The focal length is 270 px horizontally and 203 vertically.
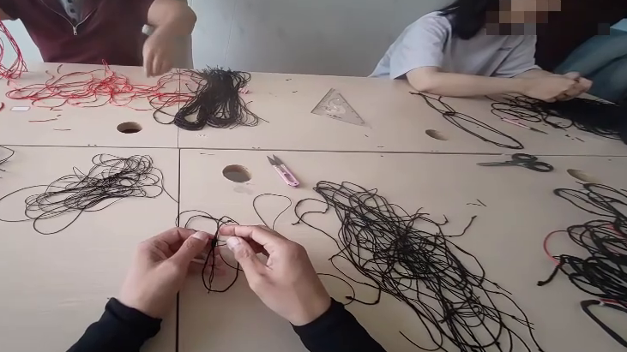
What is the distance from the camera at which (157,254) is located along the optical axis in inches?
9.58

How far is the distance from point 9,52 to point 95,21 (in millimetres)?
276

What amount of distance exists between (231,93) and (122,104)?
288 millimetres

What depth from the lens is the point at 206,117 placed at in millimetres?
559

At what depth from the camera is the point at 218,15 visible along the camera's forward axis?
1422mm

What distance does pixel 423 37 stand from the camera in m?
1.029

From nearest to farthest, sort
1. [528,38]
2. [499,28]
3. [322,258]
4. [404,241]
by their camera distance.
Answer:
1. [322,258]
2. [404,241]
3. [499,28]
4. [528,38]

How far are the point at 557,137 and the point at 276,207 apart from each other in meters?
0.823

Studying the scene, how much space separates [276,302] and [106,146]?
426mm

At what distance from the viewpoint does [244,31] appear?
1550mm

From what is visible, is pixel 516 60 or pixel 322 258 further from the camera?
pixel 516 60

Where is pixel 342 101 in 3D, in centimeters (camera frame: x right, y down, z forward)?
(6.7, -27.0, 81.4)

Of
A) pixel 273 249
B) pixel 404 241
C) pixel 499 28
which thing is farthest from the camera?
pixel 499 28

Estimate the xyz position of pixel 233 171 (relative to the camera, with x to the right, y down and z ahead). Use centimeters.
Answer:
(-13.5, -1.1, 45.9)

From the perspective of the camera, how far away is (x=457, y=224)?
538 mm

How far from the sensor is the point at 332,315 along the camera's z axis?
27.1cm

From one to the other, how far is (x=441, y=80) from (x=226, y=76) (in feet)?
2.112

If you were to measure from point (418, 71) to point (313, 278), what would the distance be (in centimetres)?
97.0

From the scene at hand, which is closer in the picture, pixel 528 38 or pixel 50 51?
pixel 50 51

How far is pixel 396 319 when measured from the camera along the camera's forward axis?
36.5 centimetres

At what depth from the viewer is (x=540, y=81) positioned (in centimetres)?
110.8

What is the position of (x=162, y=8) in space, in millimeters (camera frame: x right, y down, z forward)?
(-397, -625, 634)
